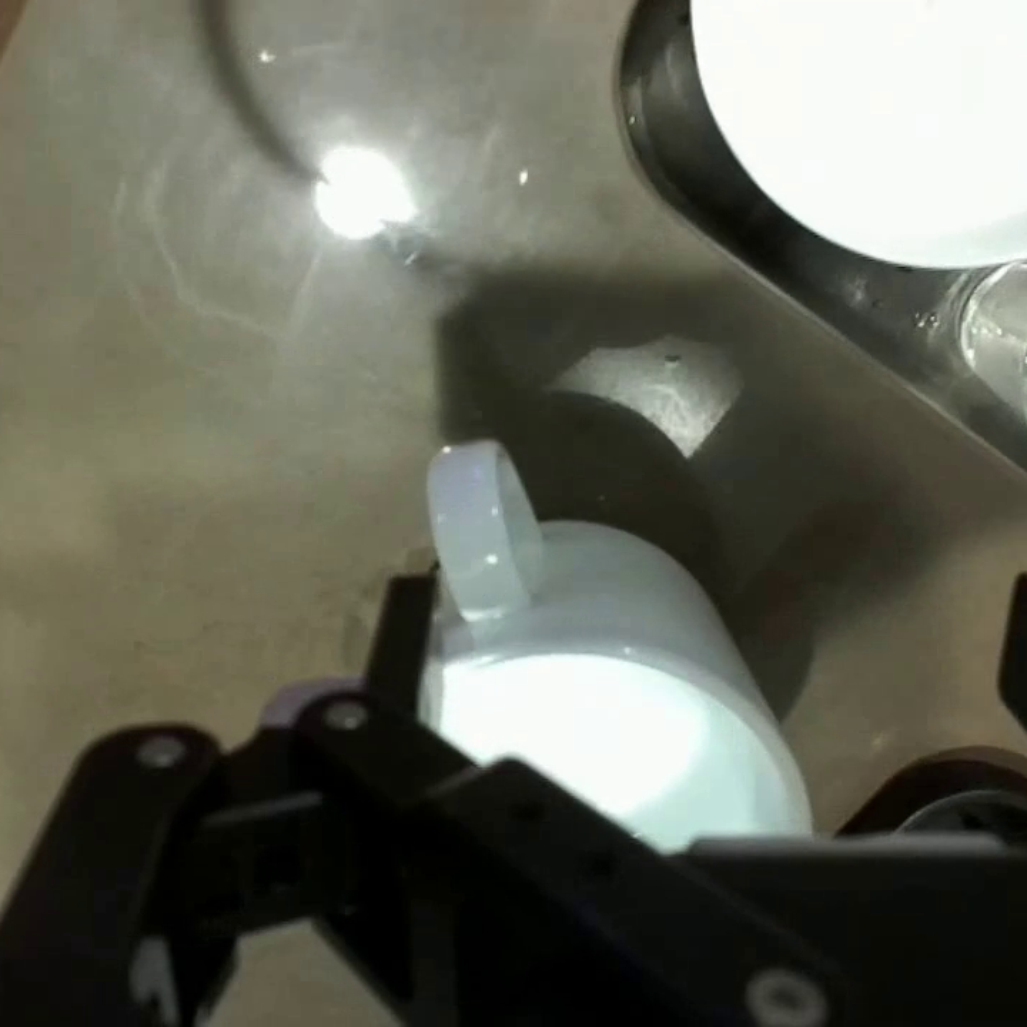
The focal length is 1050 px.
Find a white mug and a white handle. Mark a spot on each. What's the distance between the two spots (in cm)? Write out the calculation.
White mug: pixel (588, 675), depth ~ 17.5 cm
White handle: pixel (487, 529), depth ~ 17.9 cm
Difference across the image ~ 3.0 cm
Depth difference = 17.9 - 17.5 = 0.4 cm
Straight-line distance = sqrt(difference across the image**2 + depth difference**2) = sqrt(3.0**2 + 0.4**2) = 3.0 cm
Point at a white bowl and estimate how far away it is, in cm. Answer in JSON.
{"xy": [956, 130], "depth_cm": 33.1}
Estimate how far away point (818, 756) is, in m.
0.265
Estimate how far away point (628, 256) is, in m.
0.217
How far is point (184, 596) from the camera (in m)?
0.251
